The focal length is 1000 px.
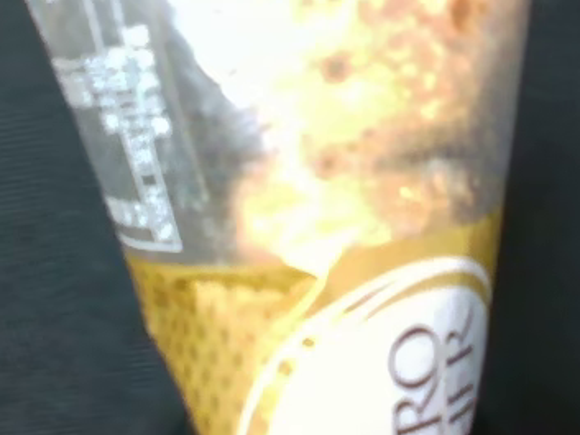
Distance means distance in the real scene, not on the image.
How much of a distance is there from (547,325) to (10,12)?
176 mm

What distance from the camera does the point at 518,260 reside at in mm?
291

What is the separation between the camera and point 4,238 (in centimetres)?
28.6

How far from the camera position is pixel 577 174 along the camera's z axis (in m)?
0.285

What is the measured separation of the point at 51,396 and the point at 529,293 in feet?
0.471

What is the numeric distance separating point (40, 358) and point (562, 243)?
0.155 metres

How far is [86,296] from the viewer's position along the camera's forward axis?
0.290 meters

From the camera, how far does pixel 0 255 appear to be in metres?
0.287

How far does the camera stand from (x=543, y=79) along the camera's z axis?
277mm

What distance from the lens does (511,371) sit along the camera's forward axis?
0.983 feet

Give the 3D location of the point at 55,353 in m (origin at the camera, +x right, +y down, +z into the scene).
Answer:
(-0.069, 0.040, 0.295)

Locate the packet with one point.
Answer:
(308, 120)

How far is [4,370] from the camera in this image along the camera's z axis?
296 mm

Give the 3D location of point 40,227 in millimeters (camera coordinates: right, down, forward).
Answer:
(-71, 3, 285)

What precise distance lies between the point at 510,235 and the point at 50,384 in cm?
14.1
